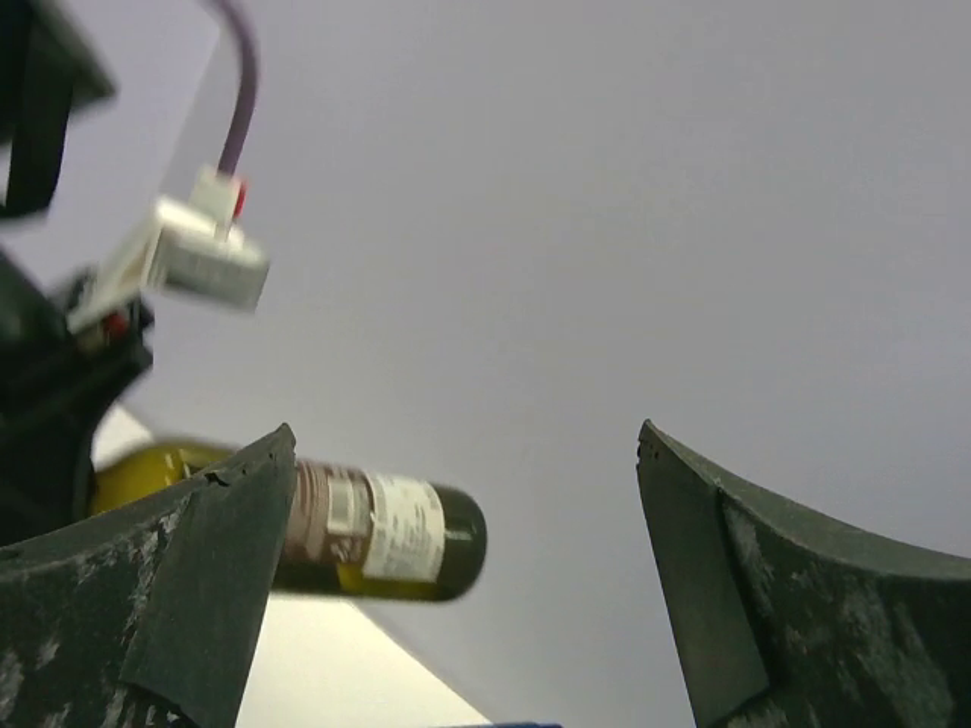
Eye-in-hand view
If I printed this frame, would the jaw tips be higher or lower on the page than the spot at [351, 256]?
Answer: lower
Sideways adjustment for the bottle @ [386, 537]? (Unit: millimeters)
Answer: 49 mm left
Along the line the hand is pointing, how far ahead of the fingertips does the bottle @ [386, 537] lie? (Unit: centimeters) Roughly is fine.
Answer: 6 cm
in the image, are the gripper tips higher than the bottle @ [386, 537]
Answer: yes
